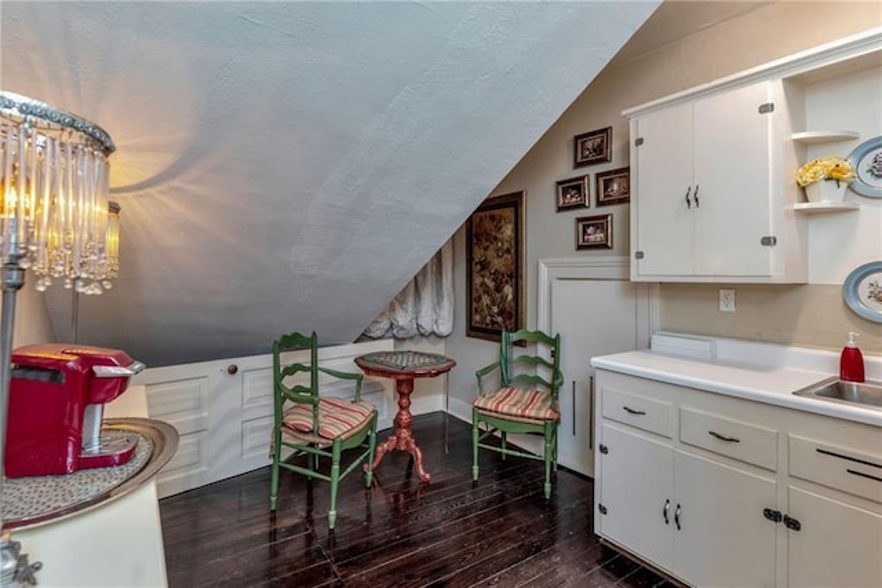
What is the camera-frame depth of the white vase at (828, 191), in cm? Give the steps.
Edges: (803, 190), (846, 190)
Real size across the view ≈ 17.4 cm
Size in the image = 846 - 803 = 43 px
Focal length ≈ 440 px
Depth = focal length × real size / size in the image = 440 × 17.4 / 43 = 178.0 cm
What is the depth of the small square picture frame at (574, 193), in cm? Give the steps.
Edges: (572, 177), (572, 210)
Real size across the view ≈ 21.7 cm
Size in the image = 210 - 177 = 33 px
Depth = focal length × real size / size in the image = 440 × 21.7 / 33 = 289.3 cm
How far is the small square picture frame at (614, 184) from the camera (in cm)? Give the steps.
Edges: (612, 169), (612, 205)
Real size across the view ≈ 21.6 cm
Size in the image = 205 - 169 = 36 px
Depth = focal length × real size / size in the image = 440 × 21.6 / 36 = 264.0 cm
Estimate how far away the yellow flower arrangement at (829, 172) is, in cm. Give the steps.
Edges: (795, 174), (854, 168)
Real size across the view ≈ 23.7 cm
Size in the image = √((854 - 795)² + (174 - 168)²) = 59 px
Depth = focal length × real size / size in the image = 440 × 23.7 / 59 = 176.7 cm
